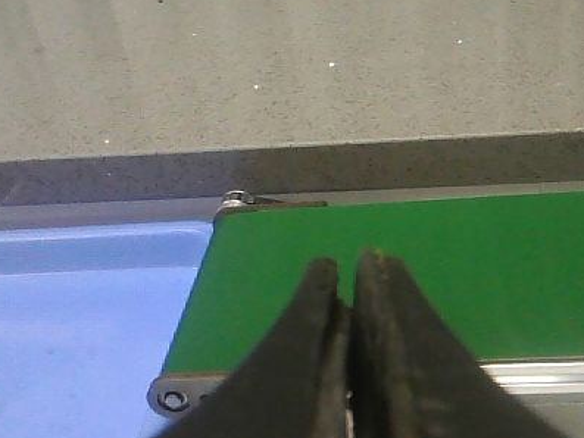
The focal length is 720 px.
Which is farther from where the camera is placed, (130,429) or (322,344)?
(130,429)

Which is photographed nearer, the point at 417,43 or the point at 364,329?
the point at 364,329

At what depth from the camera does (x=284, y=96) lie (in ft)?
1.992

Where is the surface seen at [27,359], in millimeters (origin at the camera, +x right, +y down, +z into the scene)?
(-176, 93, 519)

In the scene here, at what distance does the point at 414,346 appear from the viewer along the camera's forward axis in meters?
0.088

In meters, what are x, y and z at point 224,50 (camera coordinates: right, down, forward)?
(-0.068, -0.169, 0.721)

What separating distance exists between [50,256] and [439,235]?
31.5 centimetres

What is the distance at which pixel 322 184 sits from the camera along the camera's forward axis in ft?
1.789

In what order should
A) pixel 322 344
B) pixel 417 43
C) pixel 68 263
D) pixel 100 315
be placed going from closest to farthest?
pixel 322 344, pixel 100 315, pixel 68 263, pixel 417 43

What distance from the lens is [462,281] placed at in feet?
1.358

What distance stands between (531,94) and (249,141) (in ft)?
0.737

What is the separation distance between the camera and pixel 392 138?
0.518 m

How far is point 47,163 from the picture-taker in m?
0.563

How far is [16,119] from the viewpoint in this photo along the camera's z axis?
24.88 inches

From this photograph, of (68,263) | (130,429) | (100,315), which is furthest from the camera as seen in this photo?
(68,263)

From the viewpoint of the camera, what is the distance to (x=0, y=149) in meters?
0.583

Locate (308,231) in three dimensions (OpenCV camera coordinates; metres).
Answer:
(0.011, 0.008, 0.477)

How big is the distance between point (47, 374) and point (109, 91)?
0.265 metres

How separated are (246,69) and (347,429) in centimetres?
60.2

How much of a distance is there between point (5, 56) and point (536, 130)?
0.562 metres

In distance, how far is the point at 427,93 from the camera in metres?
0.577

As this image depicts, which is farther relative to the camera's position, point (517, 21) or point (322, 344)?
point (517, 21)

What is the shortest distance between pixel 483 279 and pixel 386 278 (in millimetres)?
321
